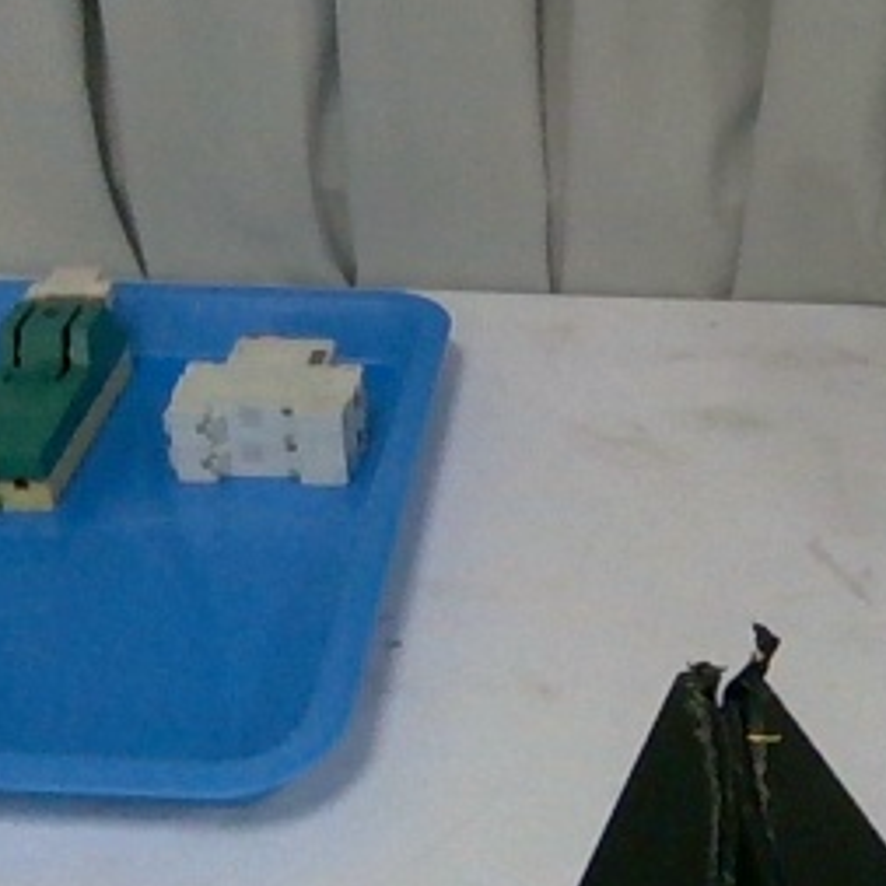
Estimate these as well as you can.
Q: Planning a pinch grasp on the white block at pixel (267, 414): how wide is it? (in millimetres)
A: 82 millimetres
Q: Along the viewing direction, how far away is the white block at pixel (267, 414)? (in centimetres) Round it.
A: 58 centimetres
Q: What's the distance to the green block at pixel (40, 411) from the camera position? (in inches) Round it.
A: 23 inches
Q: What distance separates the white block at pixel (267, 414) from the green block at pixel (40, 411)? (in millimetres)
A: 100 millimetres
